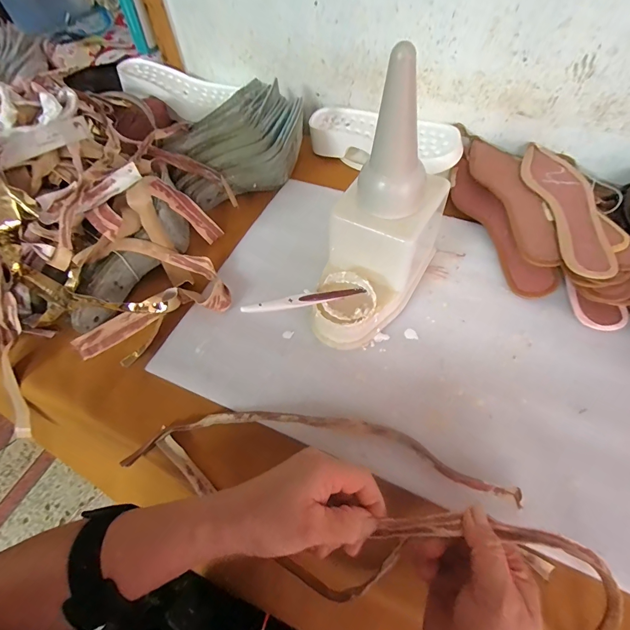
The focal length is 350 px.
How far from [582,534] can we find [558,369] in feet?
0.502

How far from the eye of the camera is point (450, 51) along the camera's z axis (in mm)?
490

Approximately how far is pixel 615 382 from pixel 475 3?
0.483 m

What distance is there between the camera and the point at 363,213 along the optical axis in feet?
1.218

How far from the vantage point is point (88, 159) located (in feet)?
1.376

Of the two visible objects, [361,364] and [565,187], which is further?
[565,187]

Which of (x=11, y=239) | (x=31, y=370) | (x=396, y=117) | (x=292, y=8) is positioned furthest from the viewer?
(x=292, y=8)

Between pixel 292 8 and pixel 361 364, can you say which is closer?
pixel 361 364

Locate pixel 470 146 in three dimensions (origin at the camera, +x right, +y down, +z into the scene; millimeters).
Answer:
(244, -266, 549)

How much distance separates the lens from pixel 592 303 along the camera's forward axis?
40.7 cm

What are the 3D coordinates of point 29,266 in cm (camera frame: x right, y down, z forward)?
(-35.5, -6.0, 43.4)

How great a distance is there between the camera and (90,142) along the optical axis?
433 mm

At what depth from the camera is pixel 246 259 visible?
1.671ft

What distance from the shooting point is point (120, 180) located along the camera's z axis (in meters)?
0.388

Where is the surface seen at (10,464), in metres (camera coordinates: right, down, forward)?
(-0.887, 0.434, 1.017)

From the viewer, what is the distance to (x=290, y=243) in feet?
1.803

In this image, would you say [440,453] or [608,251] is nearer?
[440,453]

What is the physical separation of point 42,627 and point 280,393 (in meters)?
0.242

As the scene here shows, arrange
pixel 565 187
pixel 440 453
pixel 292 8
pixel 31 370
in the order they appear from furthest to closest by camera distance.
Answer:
pixel 292 8, pixel 565 187, pixel 31 370, pixel 440 453

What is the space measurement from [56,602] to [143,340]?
247 millimetres

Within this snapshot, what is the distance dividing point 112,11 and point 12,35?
0.690 ft

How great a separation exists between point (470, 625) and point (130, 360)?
1.267 feet

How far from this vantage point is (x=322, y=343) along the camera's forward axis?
405 millimetres
